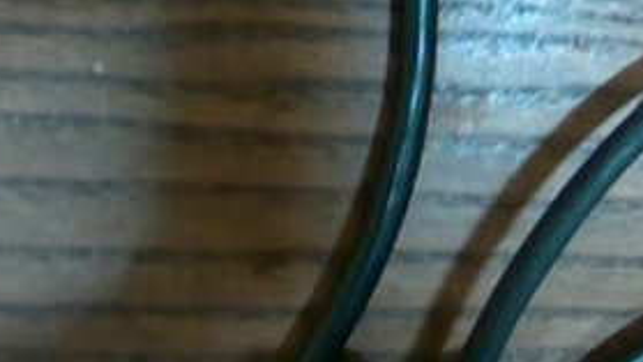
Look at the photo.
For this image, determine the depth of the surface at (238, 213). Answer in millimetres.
95 mm
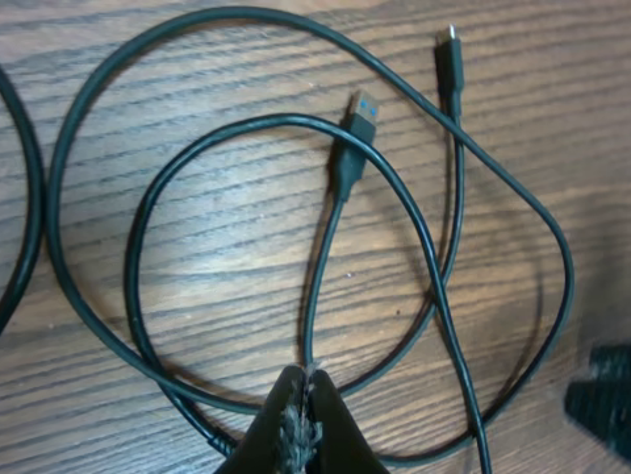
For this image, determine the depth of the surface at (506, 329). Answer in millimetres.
225 mm
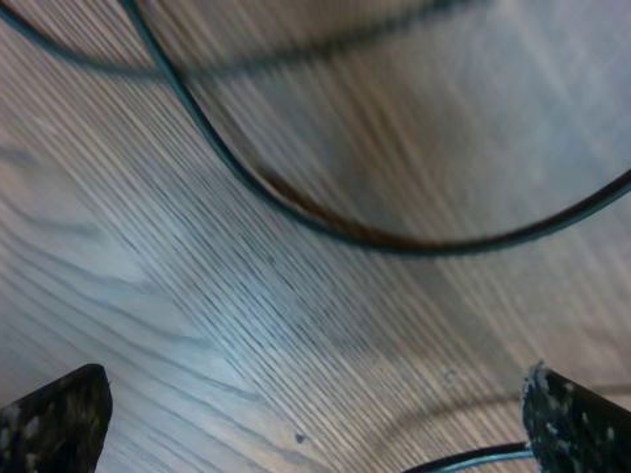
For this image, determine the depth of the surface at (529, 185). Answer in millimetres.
137 mm
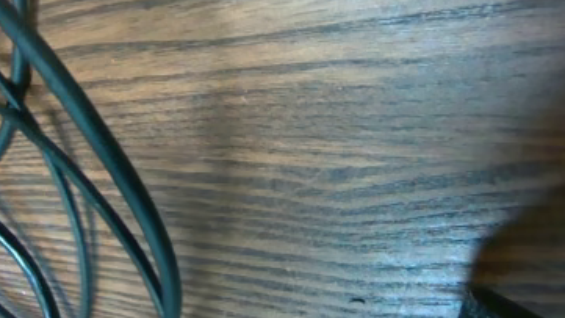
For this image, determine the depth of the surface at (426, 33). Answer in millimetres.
92 mm
